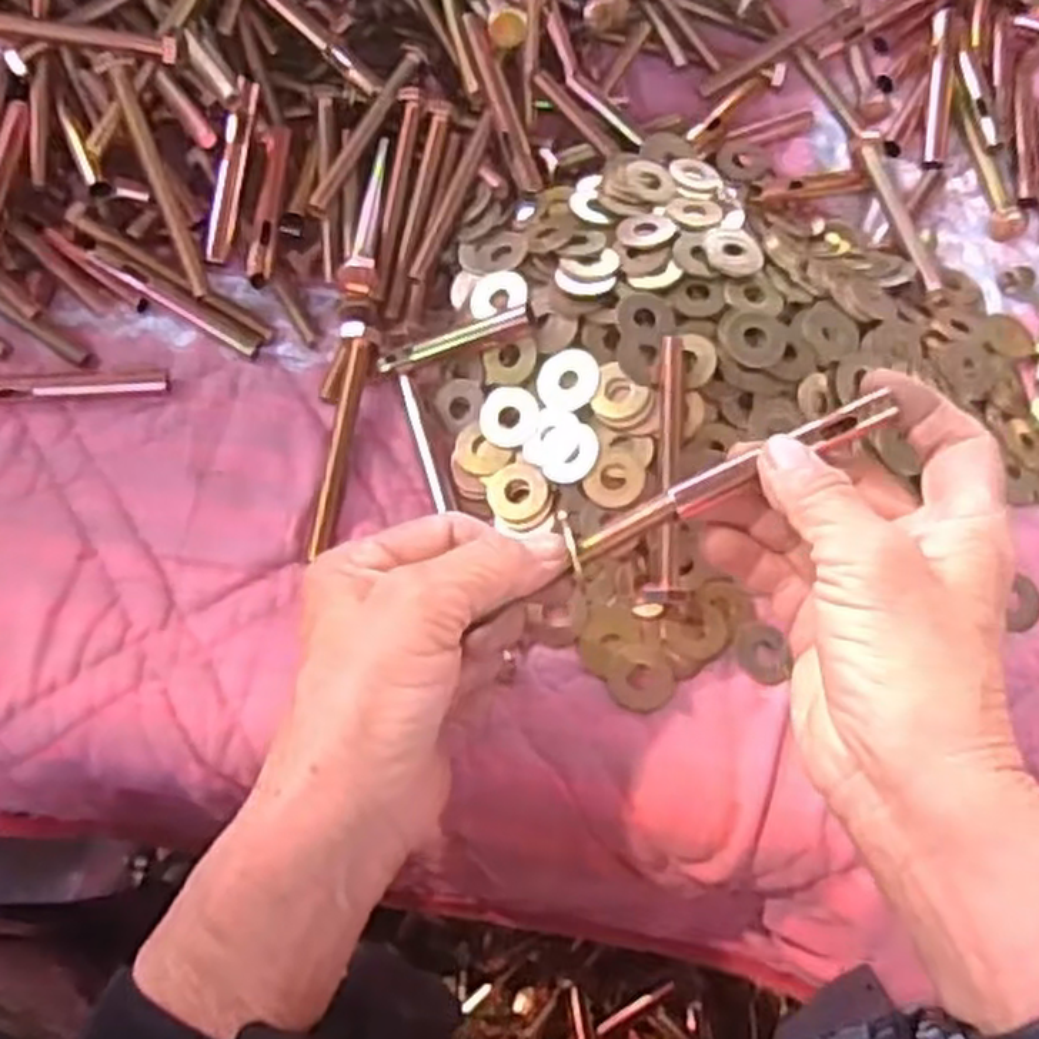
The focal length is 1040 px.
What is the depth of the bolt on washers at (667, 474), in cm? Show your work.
Opposite edges: (682, 341), (653, 619)
Physical span ~ 11.0 cm
Apparent span = sqrt((682 - 653)**2 + (619 - 341)**2) = 280 px
Depth = focal length * physical span / apparent span = 1040 * 11.0 / 280 = 40.9 cm
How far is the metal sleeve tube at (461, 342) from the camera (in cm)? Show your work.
Opposite edges: (377, 370), (531, 313)
Physical span ~ 7.0 cm
Apparent span = sqrt((531 - 377)**2 + (370 - 313)**2) = 164 px
Depth = focal length * physical span / apparent span = 1040 * 7.0 / 164 = 44.4 cm
